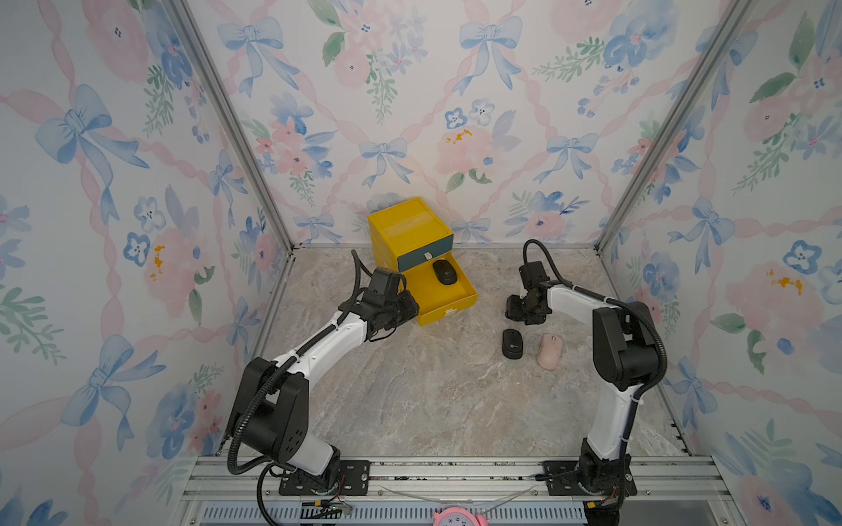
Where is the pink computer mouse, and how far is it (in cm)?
(549, 351), 94.2 cm
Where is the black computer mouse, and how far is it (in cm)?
(512, 339), 97.8 cm
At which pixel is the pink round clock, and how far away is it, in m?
(450, 516), 0.691 m
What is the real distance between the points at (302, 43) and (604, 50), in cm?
72.5
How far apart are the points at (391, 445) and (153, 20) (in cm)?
104.4
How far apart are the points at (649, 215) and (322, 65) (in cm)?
102.6
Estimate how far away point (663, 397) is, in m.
0.93
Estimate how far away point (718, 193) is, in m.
0.79
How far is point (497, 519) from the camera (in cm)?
71.5
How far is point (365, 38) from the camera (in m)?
0.78
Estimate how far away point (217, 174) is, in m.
0.86
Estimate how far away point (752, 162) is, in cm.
69.0
